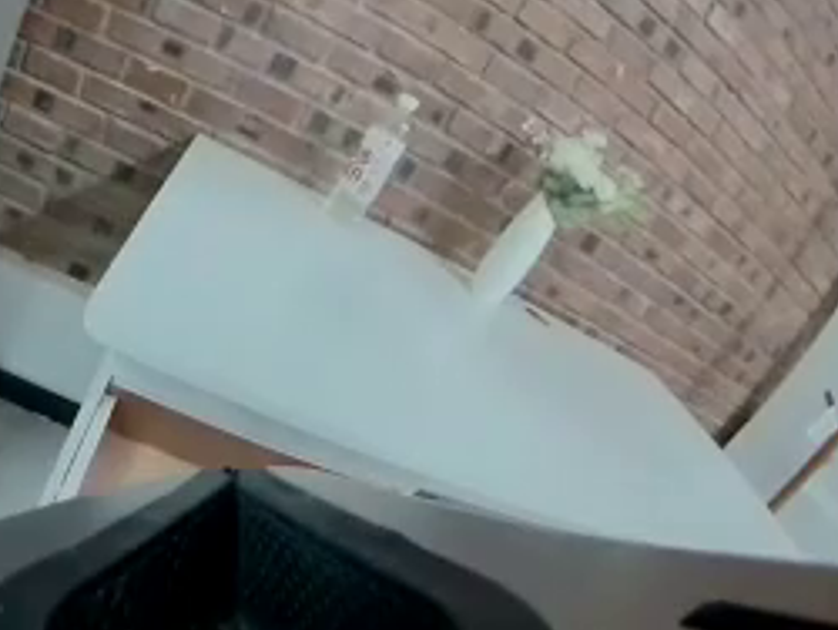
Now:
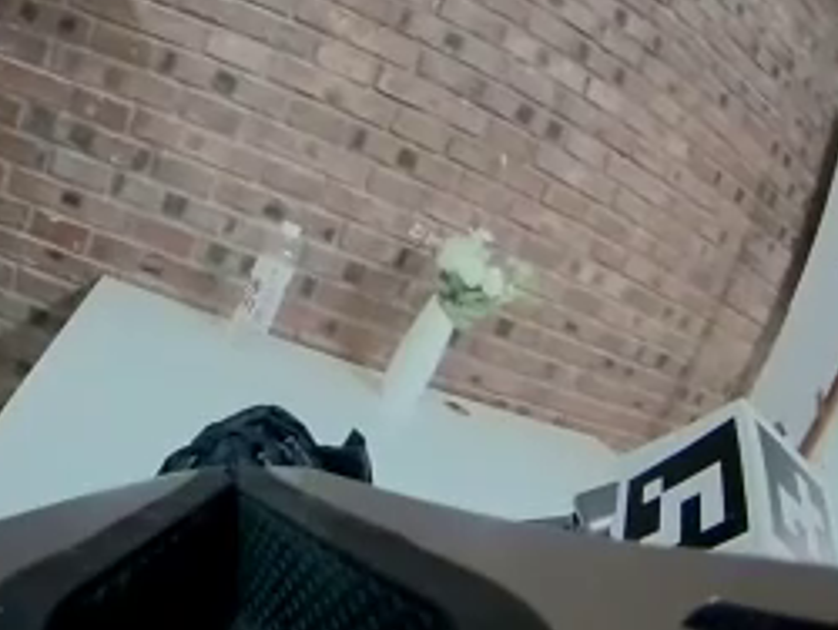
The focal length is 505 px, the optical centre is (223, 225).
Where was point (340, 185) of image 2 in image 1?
[456, 67]
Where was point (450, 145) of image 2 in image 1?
[572, 44]
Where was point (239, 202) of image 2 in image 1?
[351, 71]
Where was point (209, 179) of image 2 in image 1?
[323, 43]
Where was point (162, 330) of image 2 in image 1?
[264, 191]
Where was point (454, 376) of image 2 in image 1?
[534, 285]
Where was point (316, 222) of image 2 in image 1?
[427, 103]
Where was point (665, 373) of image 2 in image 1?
[726, 322]
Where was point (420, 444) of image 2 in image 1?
[502, 346]
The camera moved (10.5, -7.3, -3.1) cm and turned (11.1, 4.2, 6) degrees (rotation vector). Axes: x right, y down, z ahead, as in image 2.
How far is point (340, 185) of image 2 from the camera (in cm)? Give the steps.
In image 1: (456, 67)
Lens distortion: too large to triangulate
Depth by eye ≈ 90.2 cm
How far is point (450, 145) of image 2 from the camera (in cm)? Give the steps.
In image 1: (572, 44)
Lens distortion: too large to triangulate
Depth by eye ≈ 89.8 cm
